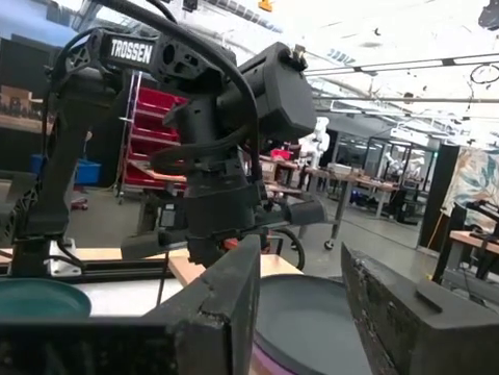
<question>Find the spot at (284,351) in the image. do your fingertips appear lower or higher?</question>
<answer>higher</answer>
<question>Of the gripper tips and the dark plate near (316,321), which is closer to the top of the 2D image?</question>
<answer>the gripper tips</answer>
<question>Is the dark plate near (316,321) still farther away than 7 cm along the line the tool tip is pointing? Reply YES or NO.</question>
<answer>YES</answer>
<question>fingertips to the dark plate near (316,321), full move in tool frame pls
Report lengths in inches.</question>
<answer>1.7 right; 7.6 down; 7.0 forward</answer>
